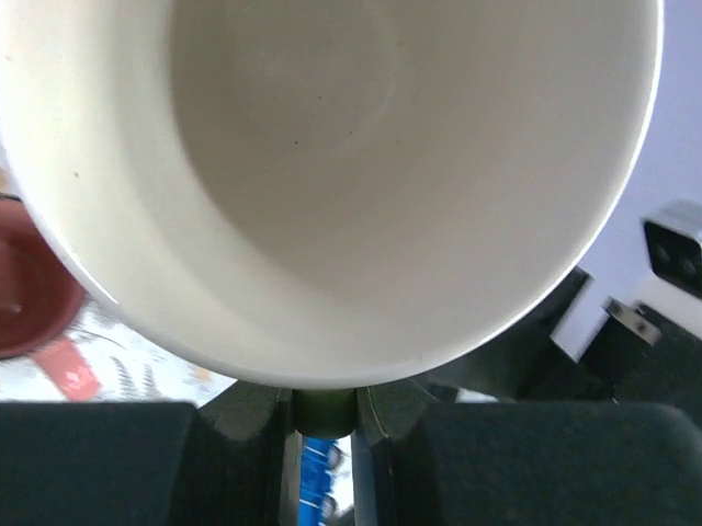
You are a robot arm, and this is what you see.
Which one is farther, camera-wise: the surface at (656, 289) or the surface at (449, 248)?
The surface at (656, 289).
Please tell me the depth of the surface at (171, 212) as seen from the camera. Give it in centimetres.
9 cm.
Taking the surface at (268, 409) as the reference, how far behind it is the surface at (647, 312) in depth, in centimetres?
19 cm.
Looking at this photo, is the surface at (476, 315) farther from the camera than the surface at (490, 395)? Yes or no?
No.
